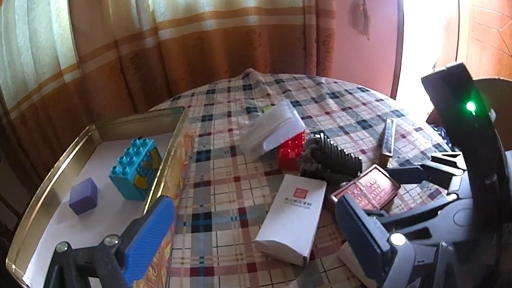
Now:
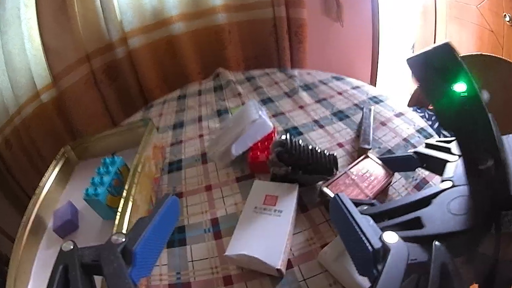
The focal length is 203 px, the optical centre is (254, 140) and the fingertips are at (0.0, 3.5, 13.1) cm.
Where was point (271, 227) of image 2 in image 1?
[300, 218]
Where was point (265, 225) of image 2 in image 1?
[294, 215]
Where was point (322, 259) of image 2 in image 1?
[342, 254]
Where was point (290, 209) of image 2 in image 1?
[319, 203]
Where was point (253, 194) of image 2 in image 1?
[284, 187]
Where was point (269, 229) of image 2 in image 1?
[298, 219]
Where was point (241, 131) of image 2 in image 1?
[274, 128]
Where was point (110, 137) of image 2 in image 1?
[139, 122]
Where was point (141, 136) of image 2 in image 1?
[176, 122]
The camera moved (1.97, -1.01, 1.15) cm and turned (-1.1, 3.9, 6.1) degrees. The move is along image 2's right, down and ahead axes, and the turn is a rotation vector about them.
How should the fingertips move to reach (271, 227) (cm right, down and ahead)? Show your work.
In image 1: (300, 218)
Lens distortion: too large to triangulate
Depth by eye ≈ 14.2 cm
Right of the camera ≈ 1.3 cm
Down from the camera ≈ 6.5 cm
Offset = (right, down, depth) - fingertips = (1.3, 6.5, 14.2) - (0.0, 3.5, 13.1) = (1.3, 3.0, 1.1) cm
If I closed now, would that point be between the fingertips? no
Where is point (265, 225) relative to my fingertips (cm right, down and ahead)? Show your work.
In image 1: (294, 215)
Lens distortion: too large to triangulate
Depth by eye ≈ 14.4 cm
Right of the camera ≈ 0.8 cm
Down from the camera ≈ 6.4 cm
Offset = (right, down, depth) - fingertips = (0.8, 6.4, 14.4) - (0.0, 3.5, 13.1) = (0.8, 2.9, 1.3) cm
If I closed now, would that point be between the fingertips? no
